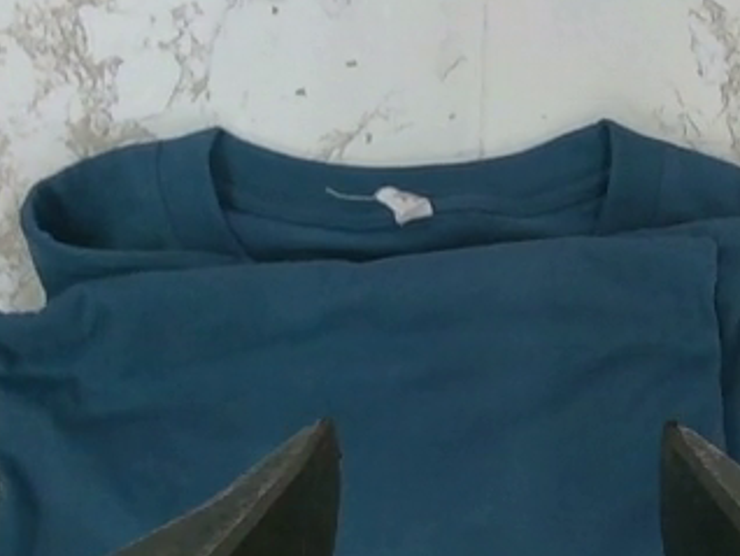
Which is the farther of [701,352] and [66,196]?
[66,196]

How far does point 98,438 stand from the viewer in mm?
322

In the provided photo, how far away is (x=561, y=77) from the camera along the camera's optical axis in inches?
14.13

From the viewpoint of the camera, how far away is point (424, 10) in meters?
0.372

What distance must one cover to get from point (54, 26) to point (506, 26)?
180mm

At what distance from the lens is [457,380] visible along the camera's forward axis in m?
0.316

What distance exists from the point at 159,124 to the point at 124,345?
0.318 feet

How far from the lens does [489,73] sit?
0.363 metres

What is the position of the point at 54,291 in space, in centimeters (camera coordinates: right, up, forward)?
(-10.6, -0.5, 32.7)

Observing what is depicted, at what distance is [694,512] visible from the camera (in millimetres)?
117

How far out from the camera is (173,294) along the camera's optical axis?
0.316 m

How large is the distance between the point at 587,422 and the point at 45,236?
0.193m

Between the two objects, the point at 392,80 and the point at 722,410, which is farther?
the point at 392,80

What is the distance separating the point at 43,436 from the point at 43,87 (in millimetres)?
143

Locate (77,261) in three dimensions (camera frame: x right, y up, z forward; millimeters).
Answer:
(-95, 5, 320)

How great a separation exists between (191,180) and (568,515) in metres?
0.181

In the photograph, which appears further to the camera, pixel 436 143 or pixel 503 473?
pixel 436 143

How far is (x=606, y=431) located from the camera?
0.999 ft

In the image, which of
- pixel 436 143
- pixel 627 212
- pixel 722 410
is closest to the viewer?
pixel 722 410

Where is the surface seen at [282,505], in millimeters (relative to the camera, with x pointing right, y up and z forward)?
(-11, -29, 115)

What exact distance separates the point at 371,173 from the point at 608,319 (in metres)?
0.107

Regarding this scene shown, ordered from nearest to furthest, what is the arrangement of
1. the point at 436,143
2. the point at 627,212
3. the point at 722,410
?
1. the point at 722,410
2. the point at 627,212
3. the point at 436,143

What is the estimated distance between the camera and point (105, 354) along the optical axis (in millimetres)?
323
